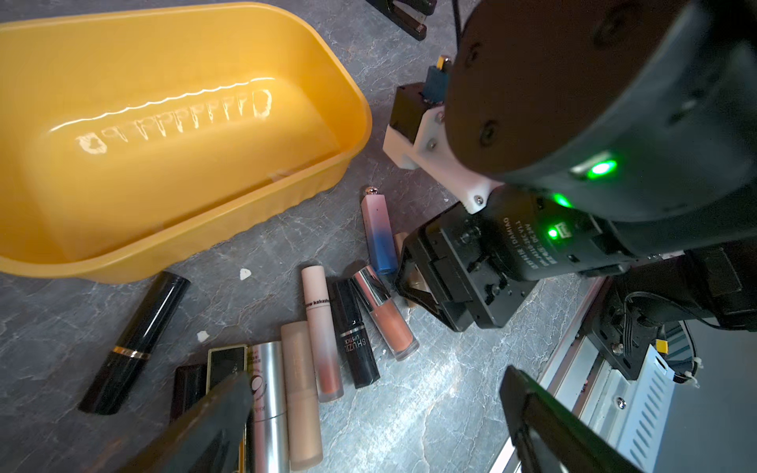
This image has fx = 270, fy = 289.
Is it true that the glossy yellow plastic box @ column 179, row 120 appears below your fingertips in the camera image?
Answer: No
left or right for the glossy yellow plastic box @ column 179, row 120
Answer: Left
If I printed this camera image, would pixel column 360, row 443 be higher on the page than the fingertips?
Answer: No
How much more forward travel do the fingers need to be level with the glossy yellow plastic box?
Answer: 7.6 in
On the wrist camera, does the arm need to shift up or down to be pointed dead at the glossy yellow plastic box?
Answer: Up
